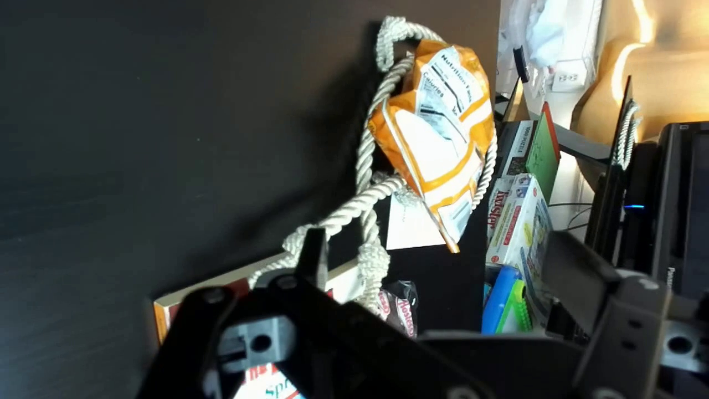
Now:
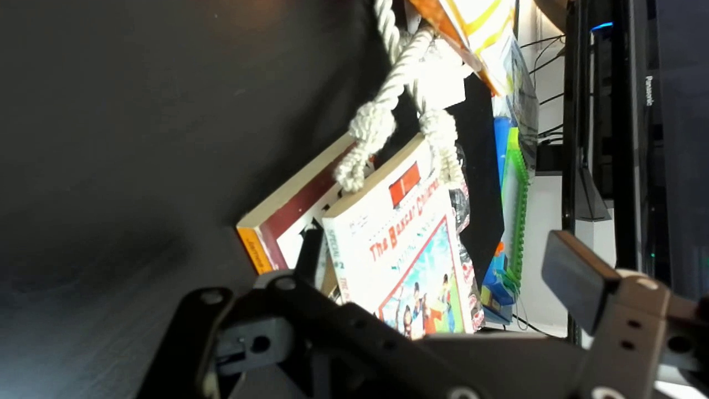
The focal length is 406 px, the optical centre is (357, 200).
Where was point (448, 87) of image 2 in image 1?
[431, 227]
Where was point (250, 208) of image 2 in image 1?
[174, 290]
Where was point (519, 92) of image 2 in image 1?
[538, 246]
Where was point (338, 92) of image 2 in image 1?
[300, 209]
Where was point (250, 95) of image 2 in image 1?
[208, 196]
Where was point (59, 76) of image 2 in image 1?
[48, 156]
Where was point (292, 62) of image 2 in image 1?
[260, 178]
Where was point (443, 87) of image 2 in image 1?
[424, 225]
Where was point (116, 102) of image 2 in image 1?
[85, 181]
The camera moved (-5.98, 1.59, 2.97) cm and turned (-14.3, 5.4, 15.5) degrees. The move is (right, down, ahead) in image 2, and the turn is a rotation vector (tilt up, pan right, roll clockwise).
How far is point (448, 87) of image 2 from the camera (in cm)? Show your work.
Match in image 1: (431, 227)
Lens distortion: small
With the camera's turn undone = (431, 227) rotated by (14.3, -5.4, -15.5) degrees = (384, 110)
Shift in x = 384 - 448 = -64 px
Pixels from centre = 384 - 357 = 27 px
Depth = (focal length × move right - pixels from centre × move ahead) / shift = (406 × (-5.98) - 27 × 2.97) / (-64) = (-2427.88 - 80.19) / (-64) = -2508.07 / (-64) = 39.2 cm
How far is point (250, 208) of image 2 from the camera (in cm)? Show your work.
Match in image 1: (174, 290)
Lens distortion: small
With the camera's turn undone = (174, 290) rotated by (14.3, -5.4, -15.5) degrees = (152, 241)
Shift in x = 152 - 250 = -98 px
Pixels from centre = 152 - 357 = -205 px
Depth = (focal length × move right - pixels from centre × move ahead) / shift = (406 × (-5.98) - (-205) × 2.97) / (-98) = (-2427.88 - (-608.85)) / (-98) = -1819.03 / (-98) = 18.6 cm
